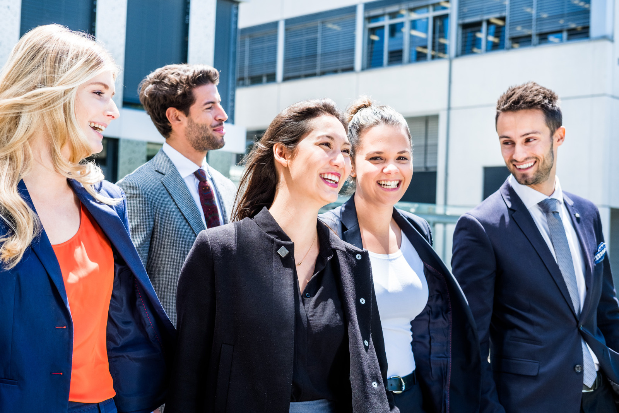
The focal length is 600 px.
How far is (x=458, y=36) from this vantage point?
14.5 meters

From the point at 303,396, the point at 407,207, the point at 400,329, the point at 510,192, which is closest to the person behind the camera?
the point at 303,396

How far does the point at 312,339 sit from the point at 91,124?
1.11 metres

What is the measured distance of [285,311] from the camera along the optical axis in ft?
6.68

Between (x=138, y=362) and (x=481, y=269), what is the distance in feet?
5.38

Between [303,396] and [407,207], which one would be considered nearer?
[303,396]

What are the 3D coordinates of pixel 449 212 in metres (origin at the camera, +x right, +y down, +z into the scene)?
(1.94, 0.08, 8.22)

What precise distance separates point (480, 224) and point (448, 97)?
12.2m

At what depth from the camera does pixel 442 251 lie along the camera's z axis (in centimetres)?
816

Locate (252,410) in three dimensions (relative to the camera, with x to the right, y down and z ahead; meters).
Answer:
(-0.19, 0.67, 1.96)

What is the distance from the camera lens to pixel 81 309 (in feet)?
6.62

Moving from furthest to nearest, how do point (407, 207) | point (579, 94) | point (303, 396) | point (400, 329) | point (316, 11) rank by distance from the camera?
point (316, 11), point (579, 94), point (407, 207), point (400, 329), point (303, 396)

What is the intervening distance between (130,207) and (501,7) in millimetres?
12933

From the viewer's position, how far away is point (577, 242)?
3123 millimetres

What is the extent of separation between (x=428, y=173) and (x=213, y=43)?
898 centimetres

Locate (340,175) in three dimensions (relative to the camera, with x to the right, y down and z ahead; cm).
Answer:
(12, -12, 229)

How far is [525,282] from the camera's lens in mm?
2857

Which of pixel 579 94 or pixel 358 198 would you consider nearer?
pixel 358 198

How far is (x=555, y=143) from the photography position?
316 cm

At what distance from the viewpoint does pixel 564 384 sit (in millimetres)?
2836

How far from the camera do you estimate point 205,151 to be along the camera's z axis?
138 inches

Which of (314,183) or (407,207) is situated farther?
(407,207)

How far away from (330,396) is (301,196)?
733mm
